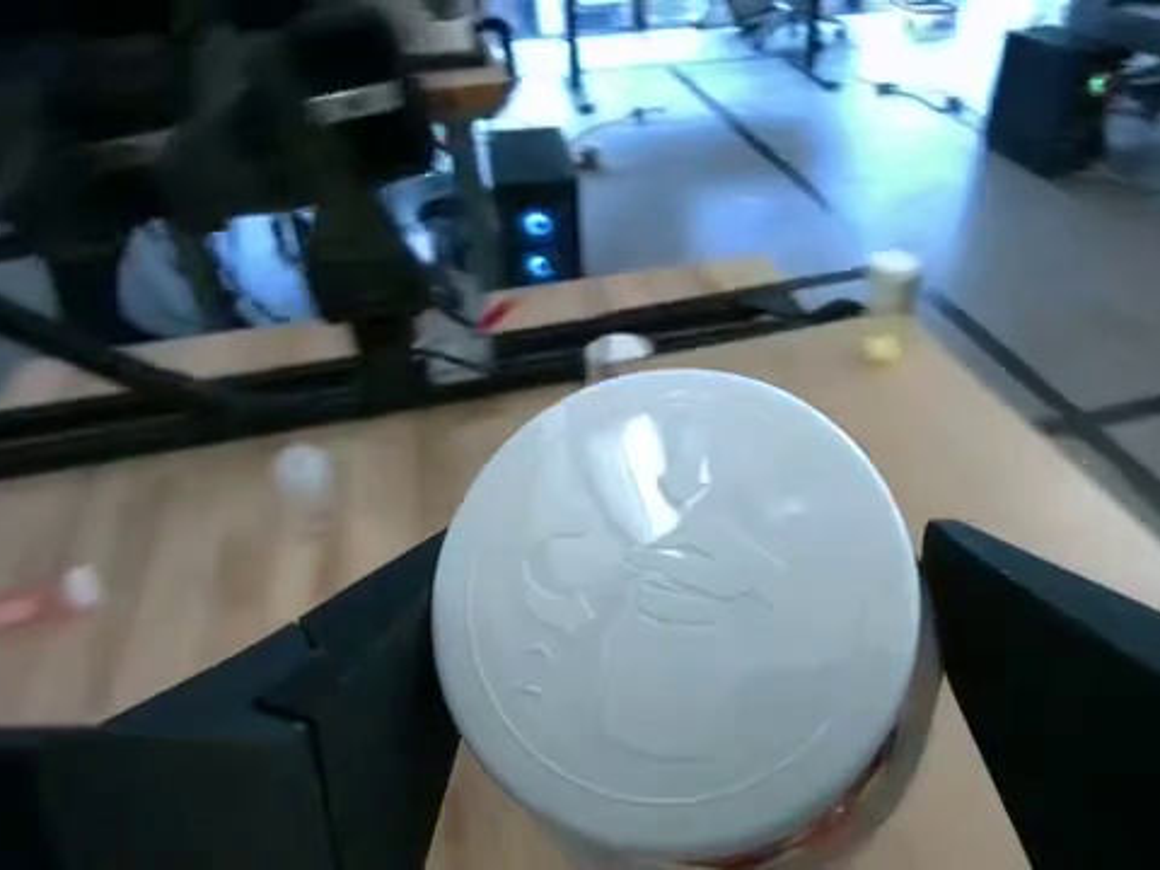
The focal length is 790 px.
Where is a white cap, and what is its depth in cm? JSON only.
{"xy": [675, 595], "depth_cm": 7.9}
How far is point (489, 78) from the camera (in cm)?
148.0
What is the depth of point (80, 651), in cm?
48.0
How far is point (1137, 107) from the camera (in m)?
3.260
